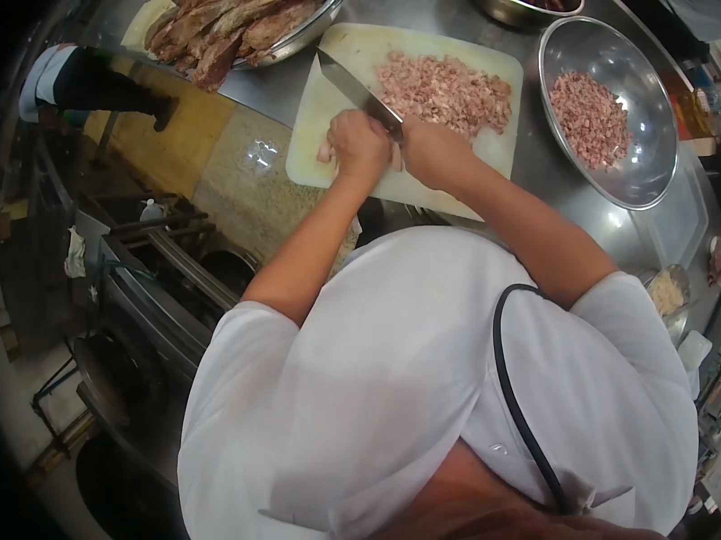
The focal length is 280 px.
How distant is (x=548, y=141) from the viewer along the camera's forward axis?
398mm

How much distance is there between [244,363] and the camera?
0.205m

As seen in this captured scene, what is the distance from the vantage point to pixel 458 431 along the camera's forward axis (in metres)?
0.127

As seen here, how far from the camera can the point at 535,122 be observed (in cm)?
38.8

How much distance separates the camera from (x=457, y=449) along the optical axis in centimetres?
12.3

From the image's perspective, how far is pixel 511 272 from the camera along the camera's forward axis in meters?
0.253

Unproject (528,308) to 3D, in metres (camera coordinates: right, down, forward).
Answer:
(0.138, 0.033, 0.198)

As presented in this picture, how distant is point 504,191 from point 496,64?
1.052 feet

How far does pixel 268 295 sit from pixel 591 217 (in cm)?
64.0

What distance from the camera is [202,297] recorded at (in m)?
0.925

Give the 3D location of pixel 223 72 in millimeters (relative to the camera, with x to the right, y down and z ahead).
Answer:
(-234, -311, 322)

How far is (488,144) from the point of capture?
401 millimetres

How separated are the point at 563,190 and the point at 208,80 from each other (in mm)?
694

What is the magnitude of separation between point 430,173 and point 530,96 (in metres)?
0.320

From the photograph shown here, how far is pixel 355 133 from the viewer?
362mm

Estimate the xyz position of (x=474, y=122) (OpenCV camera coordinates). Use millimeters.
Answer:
(185, -249, 387)

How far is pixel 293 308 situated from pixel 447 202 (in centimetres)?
31.2
